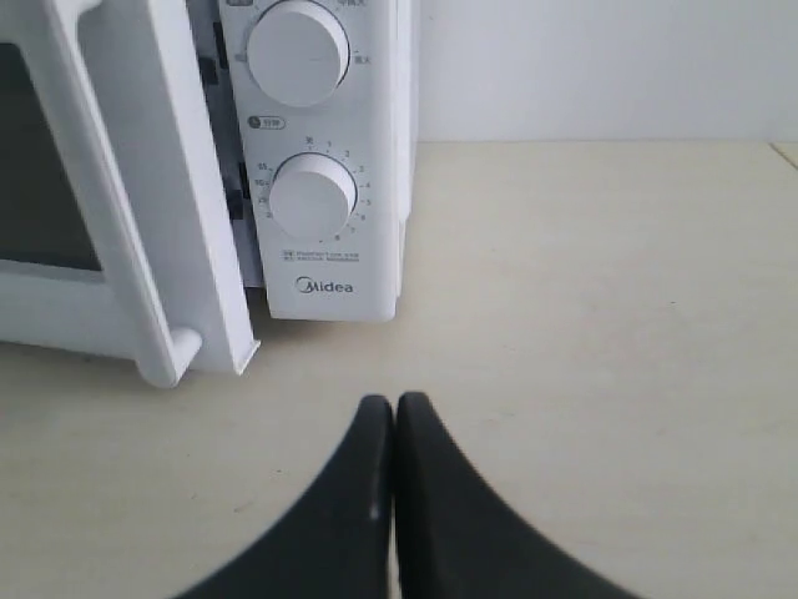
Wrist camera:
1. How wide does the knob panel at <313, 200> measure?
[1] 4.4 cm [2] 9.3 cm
1
